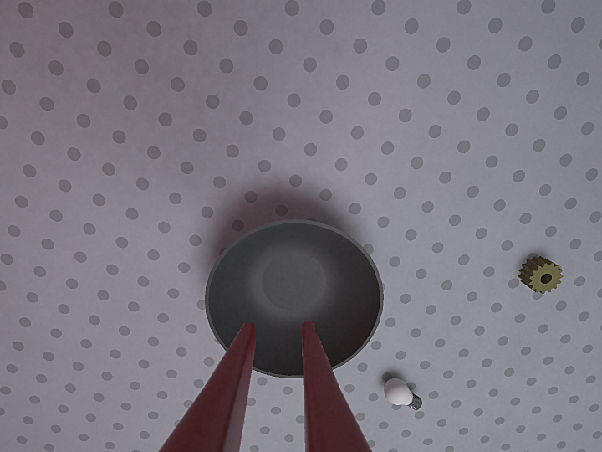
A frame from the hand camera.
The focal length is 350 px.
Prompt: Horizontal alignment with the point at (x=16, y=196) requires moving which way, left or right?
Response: left

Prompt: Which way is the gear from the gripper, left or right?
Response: right

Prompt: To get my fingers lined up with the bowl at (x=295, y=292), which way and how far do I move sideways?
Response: right 0.3 inches

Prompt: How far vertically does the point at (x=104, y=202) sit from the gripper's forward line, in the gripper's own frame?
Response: up 1.7 inches

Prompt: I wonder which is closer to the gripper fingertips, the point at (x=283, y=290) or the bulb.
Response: the point at (x=283, y=290)

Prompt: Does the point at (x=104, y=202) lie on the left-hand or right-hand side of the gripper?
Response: left

